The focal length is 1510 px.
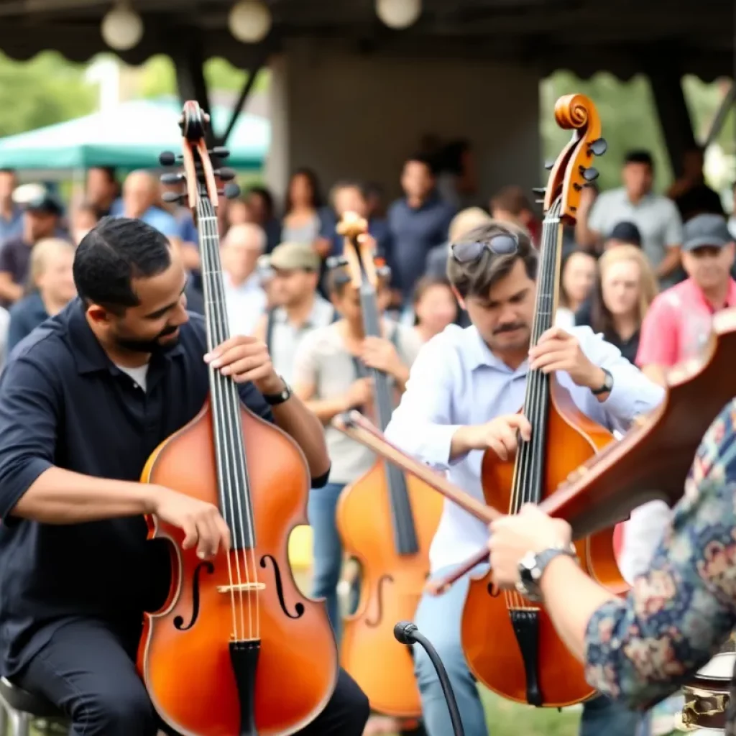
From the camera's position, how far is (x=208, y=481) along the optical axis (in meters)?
3.35

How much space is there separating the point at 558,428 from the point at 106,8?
843 cm

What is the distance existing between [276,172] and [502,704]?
27.7ft

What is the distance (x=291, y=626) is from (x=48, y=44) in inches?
397

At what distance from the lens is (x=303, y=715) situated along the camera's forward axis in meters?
3.35

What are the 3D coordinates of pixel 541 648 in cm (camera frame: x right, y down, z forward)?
(39, 63, 340)

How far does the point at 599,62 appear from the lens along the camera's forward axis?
14133 millimetres

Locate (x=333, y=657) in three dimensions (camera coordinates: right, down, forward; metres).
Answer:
(-0.08, 0.65, 3.39)

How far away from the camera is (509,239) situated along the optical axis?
3662mm

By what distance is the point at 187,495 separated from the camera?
329cm

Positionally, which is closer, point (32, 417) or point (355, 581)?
point (32, 417)

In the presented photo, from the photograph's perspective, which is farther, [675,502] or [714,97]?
[714,97]

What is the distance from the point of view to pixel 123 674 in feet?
10.5

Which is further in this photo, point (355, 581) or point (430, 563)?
point (355, 581)

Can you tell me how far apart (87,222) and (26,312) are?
364 cm

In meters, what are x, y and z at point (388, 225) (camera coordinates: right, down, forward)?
(0.14, -0.95, 10.08)

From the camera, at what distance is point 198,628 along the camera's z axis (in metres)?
3.27

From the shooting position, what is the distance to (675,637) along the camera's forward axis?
206cm

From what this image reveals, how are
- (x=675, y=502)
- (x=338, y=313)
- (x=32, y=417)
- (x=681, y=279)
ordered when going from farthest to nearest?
(x=681, y=279)
(x=338, y=313)
(x=32, y=417)
(x=675, y=502)

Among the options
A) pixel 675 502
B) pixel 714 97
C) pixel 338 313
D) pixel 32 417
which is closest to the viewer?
pixel 675 502

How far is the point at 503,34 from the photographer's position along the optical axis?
1365 cm

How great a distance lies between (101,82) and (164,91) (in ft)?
5.09

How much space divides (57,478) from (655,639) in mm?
1564
